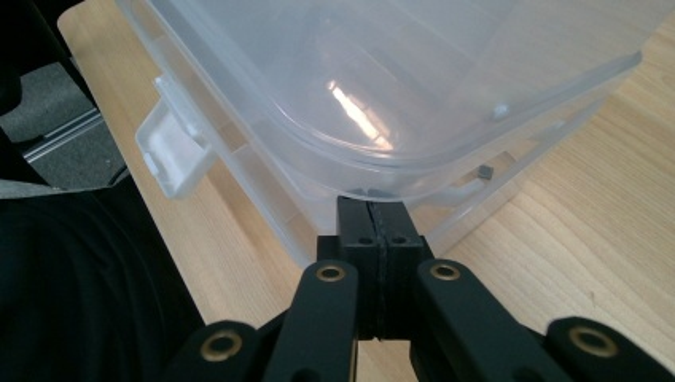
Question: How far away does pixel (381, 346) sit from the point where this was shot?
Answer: Around 8.9 inches

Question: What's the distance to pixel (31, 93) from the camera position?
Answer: Around 54.1 inches

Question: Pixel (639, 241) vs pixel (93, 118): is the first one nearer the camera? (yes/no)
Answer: Yes

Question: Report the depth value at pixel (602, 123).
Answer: Around 10.9 inches

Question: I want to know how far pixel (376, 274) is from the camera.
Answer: Around 3.1 inches

